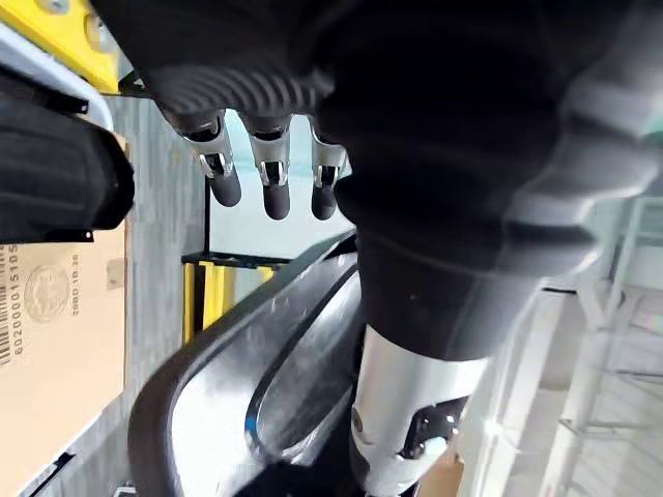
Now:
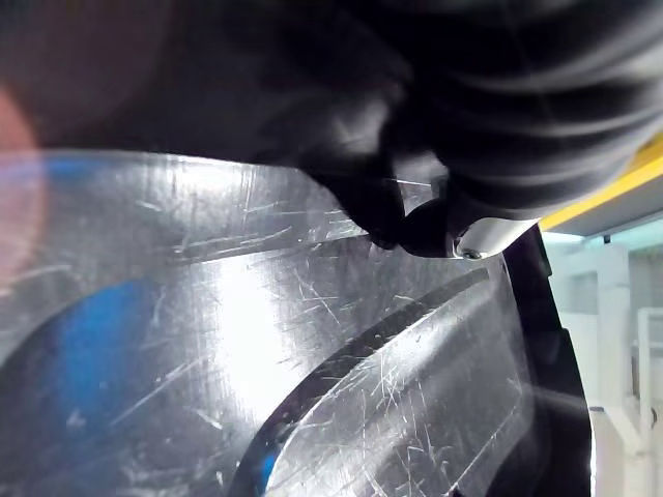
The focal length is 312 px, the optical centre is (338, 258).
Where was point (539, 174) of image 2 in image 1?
moved
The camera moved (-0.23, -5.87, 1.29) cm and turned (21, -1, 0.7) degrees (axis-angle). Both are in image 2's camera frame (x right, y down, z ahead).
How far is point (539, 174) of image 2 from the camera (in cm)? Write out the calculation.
Match in image 1: it moved, so can't triangulate
Depth ~ 5.6 cm
